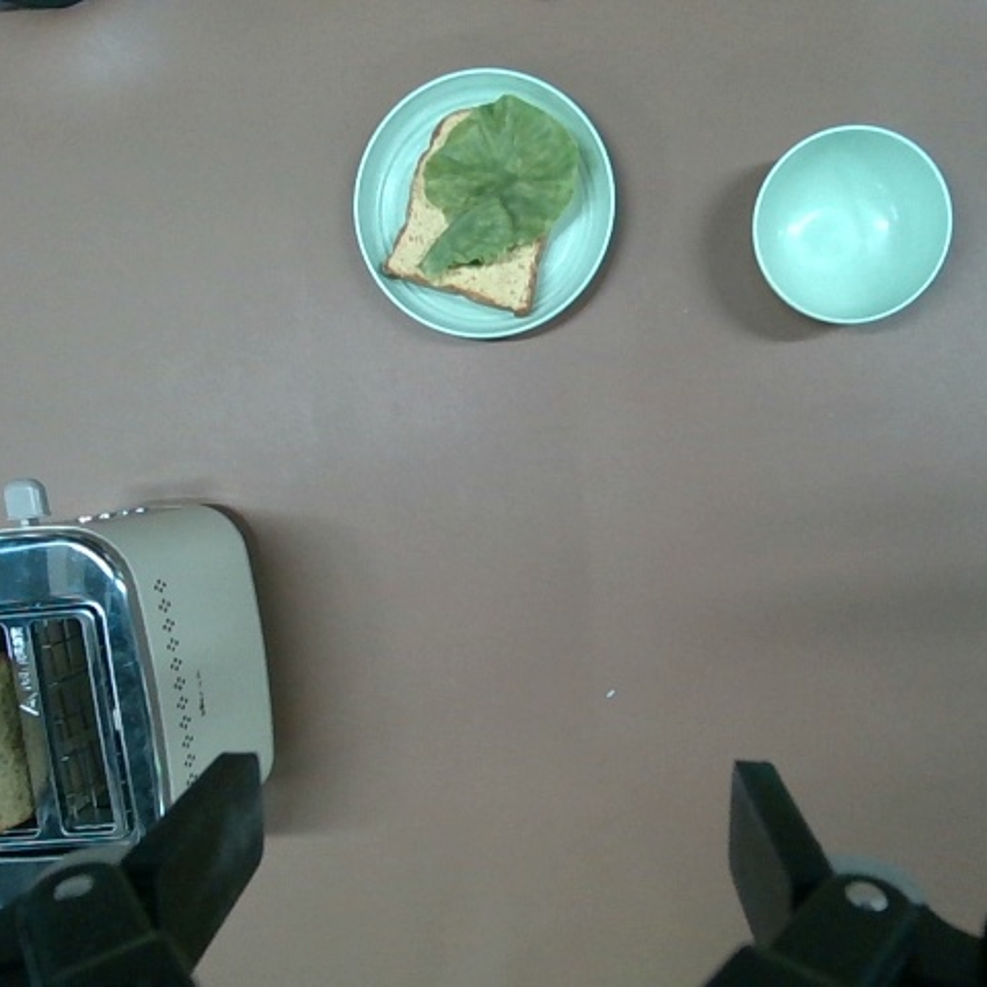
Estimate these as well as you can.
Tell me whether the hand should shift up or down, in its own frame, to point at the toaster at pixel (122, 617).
down
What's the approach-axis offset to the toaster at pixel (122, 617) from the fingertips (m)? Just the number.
0.321
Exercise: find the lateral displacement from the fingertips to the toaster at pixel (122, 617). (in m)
left: 0.252
